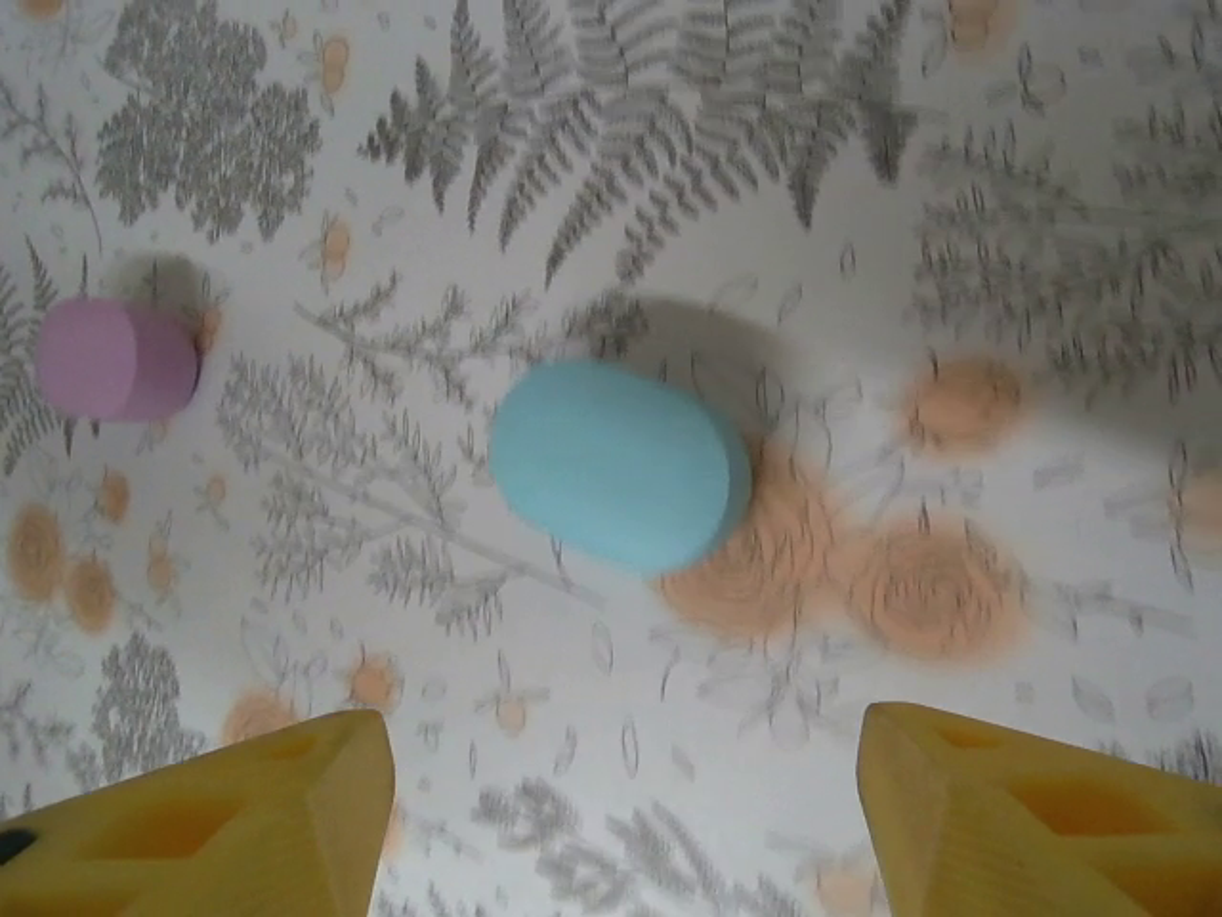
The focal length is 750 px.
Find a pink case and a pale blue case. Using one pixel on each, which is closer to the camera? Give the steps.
Pink case: pixel (111, 362), depth: about 23.8 cm
Pale blue case: pixel (608, 457), depth: about 15.9 cm
Depths: 15.9 < 23.8
Closer: pale blue case
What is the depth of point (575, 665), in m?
0.190
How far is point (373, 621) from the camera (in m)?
0.219
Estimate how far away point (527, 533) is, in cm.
19.7
